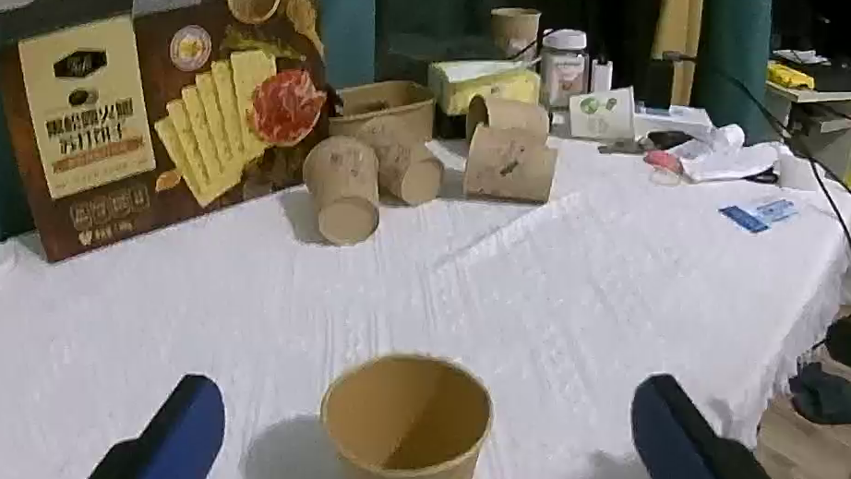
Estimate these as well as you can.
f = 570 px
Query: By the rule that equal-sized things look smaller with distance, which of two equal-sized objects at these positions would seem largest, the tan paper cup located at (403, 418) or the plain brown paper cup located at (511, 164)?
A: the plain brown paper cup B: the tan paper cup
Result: B
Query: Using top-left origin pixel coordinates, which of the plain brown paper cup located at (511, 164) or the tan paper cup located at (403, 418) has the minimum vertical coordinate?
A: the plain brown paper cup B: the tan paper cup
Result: A
